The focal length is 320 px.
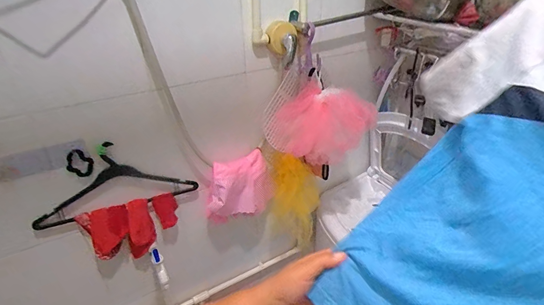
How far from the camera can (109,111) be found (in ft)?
2.580

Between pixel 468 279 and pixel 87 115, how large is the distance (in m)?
0.809

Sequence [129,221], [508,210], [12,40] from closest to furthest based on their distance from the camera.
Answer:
[508,210]
[12,40]
[129,221]

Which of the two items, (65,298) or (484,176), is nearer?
(484,176)

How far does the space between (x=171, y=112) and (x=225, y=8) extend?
0.322 metres

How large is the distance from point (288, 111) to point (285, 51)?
0.166 meters

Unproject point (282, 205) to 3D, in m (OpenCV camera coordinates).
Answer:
(0.034, 0.173, 1.030)

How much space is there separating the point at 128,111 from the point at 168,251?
46.6 centimetres

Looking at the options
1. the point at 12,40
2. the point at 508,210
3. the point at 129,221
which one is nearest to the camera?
the point at 508,210

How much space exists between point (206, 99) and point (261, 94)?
17.5 cm

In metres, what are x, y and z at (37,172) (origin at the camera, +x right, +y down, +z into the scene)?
(-0.545, 0.046, 0.740)

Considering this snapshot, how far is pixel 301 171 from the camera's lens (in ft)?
3.163

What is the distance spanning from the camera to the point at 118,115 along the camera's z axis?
81.3 cm

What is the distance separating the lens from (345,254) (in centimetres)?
39.3

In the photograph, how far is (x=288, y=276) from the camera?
0.396 metres

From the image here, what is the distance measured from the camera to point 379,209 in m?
0.396

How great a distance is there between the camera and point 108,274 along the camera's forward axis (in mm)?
983

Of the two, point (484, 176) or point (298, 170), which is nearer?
point (484, 176)

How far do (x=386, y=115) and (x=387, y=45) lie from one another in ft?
0.859

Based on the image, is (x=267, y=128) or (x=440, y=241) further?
(x=267, y=128)

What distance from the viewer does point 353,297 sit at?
37.3 cm

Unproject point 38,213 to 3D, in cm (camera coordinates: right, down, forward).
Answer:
(-56.6, 14.8, 77.1)

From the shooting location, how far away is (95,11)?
2.188 feet
